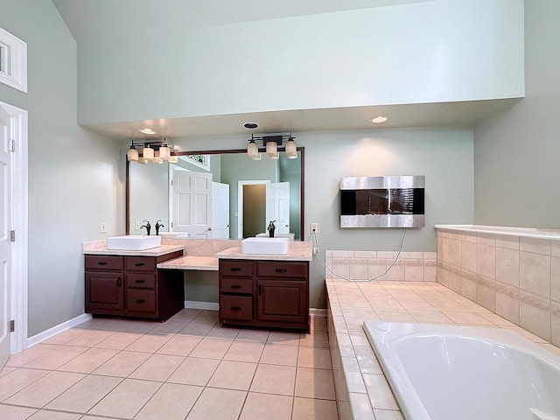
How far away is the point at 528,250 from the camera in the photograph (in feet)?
5.42

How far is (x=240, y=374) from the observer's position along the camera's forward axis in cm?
188

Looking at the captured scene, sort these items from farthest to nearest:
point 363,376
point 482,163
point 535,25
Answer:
1. point 482,163
2. point 535,25
3. point 363,376

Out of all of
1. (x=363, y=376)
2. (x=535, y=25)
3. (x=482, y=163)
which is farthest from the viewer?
(x=482, y=163)

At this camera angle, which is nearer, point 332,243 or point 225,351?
point 225,351

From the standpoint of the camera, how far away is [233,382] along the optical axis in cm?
179

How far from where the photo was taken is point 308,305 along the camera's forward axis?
246 cm

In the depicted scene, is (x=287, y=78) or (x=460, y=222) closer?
(x=287, y=78)

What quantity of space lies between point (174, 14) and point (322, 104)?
5.01 ft

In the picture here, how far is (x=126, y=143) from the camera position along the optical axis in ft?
10.9

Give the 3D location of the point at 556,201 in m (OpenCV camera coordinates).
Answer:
(1.85, -0.06, 1.76)

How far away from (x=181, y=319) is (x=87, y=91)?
2.55m

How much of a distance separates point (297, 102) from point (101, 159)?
237 cm

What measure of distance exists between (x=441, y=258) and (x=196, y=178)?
2.86 metres

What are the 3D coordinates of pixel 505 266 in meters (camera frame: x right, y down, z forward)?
(1.59, 0.40, 1.86)

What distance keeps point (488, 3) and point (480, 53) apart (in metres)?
0.37

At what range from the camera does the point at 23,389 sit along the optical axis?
172cm

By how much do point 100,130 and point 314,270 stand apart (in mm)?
2829

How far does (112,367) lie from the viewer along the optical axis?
6.44 ft

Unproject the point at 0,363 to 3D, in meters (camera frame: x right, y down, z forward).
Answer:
(-2.08, 1.14, 1.95)

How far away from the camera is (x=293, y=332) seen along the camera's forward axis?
2547 millimetres

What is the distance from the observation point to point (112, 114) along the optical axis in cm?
258

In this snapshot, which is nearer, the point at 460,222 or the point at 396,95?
the point at 396,95
